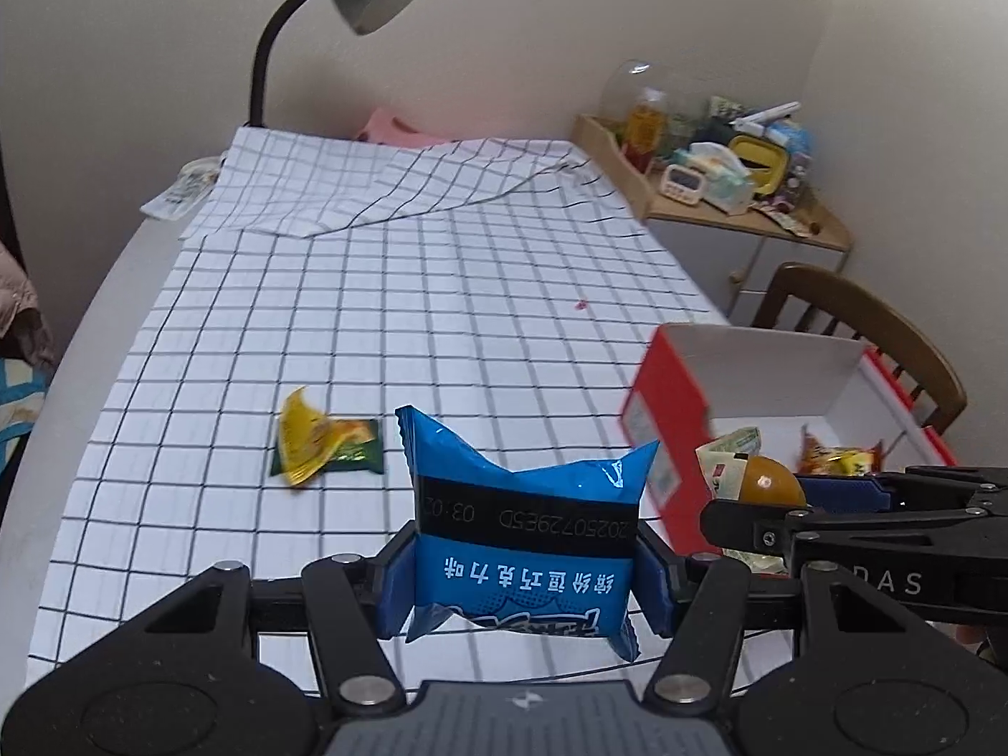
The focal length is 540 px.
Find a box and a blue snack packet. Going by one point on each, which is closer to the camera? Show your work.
Box: at (788, 396), depth ≈ 52.0 cm
Blue snack packet: at (533, 551), depth ≈ 12.3 cm
Compare the depths: 12.3 < 52.0
Closer to the camera: blue snack packet
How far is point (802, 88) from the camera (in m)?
1.064
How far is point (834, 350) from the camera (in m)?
0.488
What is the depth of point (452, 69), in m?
0.875
